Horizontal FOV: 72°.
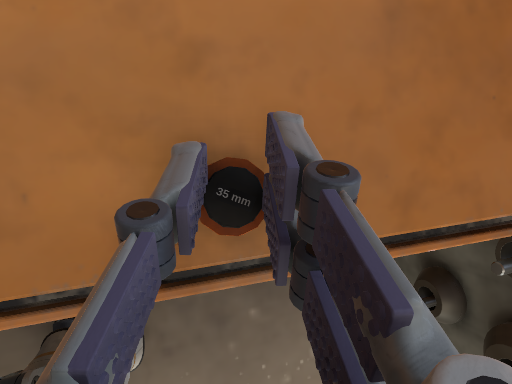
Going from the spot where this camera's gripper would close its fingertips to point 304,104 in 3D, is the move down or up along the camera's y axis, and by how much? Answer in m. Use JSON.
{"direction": "up", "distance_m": 0.043}

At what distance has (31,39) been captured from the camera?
15.5 centimetres

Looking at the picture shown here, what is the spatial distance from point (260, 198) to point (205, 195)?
0.02 meters

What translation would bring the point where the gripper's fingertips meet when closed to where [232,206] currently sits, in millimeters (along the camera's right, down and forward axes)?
(-3, 9, 21)

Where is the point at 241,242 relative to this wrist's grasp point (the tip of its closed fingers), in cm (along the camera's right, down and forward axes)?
(0.0, 2.9, 5.2)

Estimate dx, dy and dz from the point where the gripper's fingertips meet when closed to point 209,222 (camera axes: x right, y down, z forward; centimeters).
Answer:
(-1.3, 1.6, 2.1)

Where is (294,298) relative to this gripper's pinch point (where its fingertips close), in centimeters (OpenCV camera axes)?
(1.9, 3.6, -2.2)

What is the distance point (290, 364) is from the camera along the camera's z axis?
128.1cm

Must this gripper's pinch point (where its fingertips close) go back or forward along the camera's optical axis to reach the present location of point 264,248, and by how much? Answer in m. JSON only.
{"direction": "forward", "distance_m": 0.055}

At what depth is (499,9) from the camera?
0.696ft

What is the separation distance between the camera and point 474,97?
21.2 cm

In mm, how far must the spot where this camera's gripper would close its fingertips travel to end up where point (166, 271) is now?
44

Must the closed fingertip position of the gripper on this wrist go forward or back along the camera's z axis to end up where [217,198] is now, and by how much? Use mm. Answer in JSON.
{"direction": "forward", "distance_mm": 19}

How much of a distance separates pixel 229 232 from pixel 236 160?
0.03m

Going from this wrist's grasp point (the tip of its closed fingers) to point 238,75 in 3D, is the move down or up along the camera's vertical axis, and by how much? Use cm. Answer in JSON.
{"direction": "up", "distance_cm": 5.6}

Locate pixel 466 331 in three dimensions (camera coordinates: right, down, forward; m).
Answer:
(0.498, 0.330, 0.836)

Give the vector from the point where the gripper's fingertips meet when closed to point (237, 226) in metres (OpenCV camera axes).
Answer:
(-0.001, 0.018, 0.022)

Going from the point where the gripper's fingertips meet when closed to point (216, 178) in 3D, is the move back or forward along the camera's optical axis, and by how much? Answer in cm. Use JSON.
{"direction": "forward", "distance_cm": 1.9}

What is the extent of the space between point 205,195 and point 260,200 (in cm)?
2.4

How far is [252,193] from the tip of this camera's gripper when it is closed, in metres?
0.02
